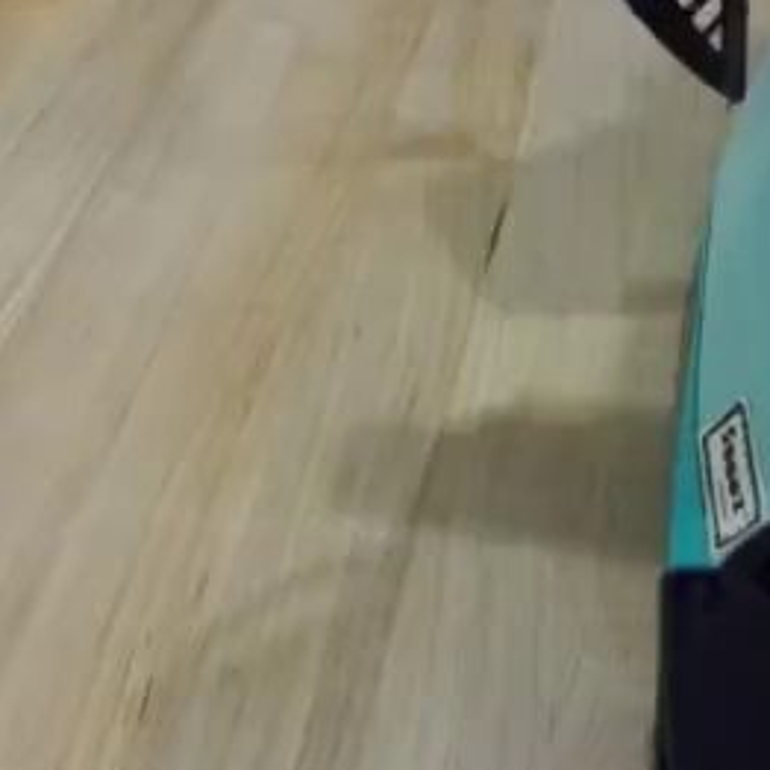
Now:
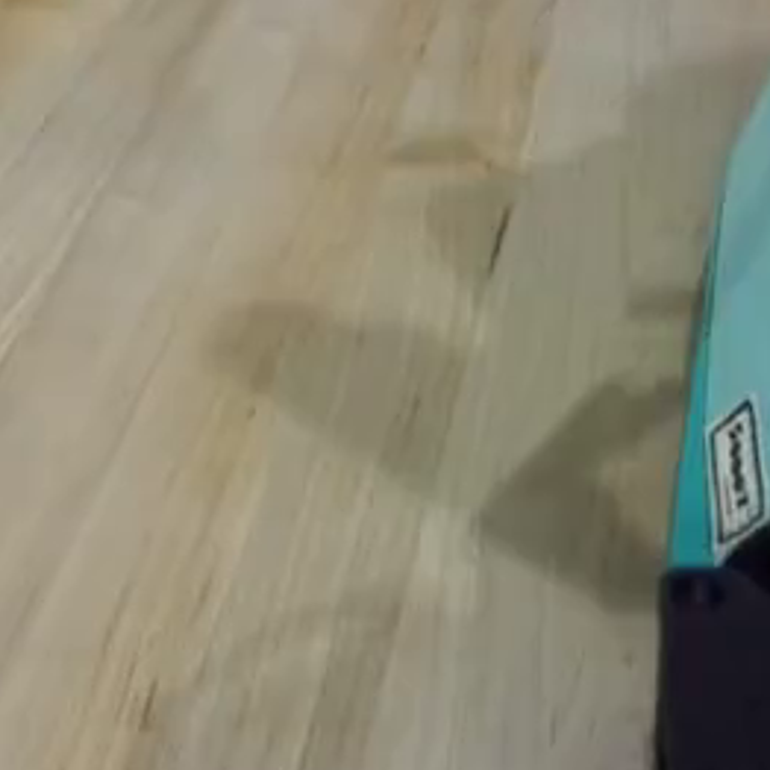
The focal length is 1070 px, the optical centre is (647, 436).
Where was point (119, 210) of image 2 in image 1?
[113, 203]
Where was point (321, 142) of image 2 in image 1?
[317, 135]
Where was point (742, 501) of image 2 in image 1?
[737, 504]
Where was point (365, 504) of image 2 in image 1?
[362, 498]
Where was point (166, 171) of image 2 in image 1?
[161, 165]
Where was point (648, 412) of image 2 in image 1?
[643, 413]
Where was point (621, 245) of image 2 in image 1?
[618, 238]
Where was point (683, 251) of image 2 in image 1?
[678, 243]
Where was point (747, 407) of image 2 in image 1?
[739, 410]
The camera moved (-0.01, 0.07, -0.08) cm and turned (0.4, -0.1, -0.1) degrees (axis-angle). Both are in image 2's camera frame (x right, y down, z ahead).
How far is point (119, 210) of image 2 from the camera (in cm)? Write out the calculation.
Match in image 1: (113, 203)
Lens distortion: small
Corrected for the turn = (113, 203) rotated by (-0.4, 0.1, 0.1) degrees = (117, 210)
Disparity in x = 117 - 119 = -2 px, too small to triangulate
Depth by eye ≈ 35.9 cm
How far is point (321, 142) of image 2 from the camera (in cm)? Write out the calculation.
Match in image 1: (317, 135)
Lens distortion: small
Corrected for the turn = (317, 135) rotated by (-0.4, 0.1, 0.1) degrees = (320, 143)
Disparity in x = 320 - 321 = -1 px, too small to triangulate
Depth by eye ≈ 38.1 cm
